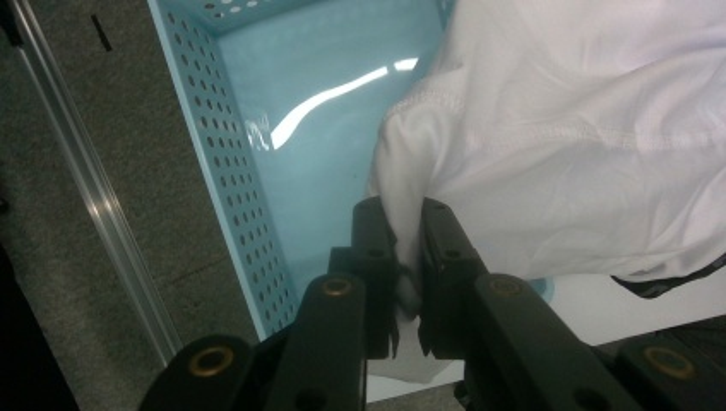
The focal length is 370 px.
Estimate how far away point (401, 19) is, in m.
0.32
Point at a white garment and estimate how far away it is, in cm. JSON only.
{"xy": [565, 129], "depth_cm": 14.8}
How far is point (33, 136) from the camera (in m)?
1.03
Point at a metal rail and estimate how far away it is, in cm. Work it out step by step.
Position in the image: (103, 208)
Edges: (78, 187), (105, 175)
Size in the image = √((105 - 78)² + (187 - 175)²) = 30 px
Physical size ≈ 8.4 cm
Depth = focal length × physical size / size in the image = 370 × 8.4 / 30 = 103.6 cm
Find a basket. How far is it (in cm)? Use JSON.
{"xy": [232, 172], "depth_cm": 28.6}
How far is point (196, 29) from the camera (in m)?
0.29
